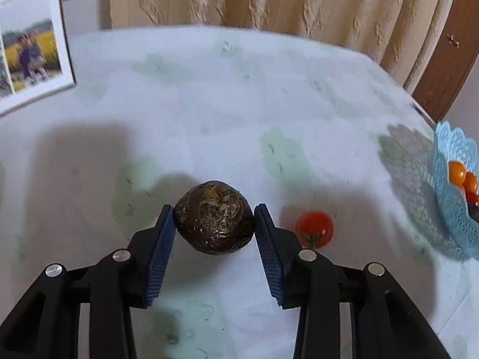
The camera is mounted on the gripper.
1. Which side of the image would the pale green-patterned cloth near (301, 124) move toward on its way to the round dark-brown fruit near (213, 216), the left or the right?
Left.
2. Hey, can you tell me if the round dark-brown fruit near (213, 216) is narrower than 0.059 meters? Return a boolean.
True
3. relative to the camera, is the round dark-brown fruit near (213, 216) farther or closer than the pale green-patterned cloth near (301, 124)?
Closer.
4. Take the round dark-brown fruit near (213, 216) as the reference point: in the frame, is the pale green-patterned cloth near (301, 124) up or down from it?
Up.
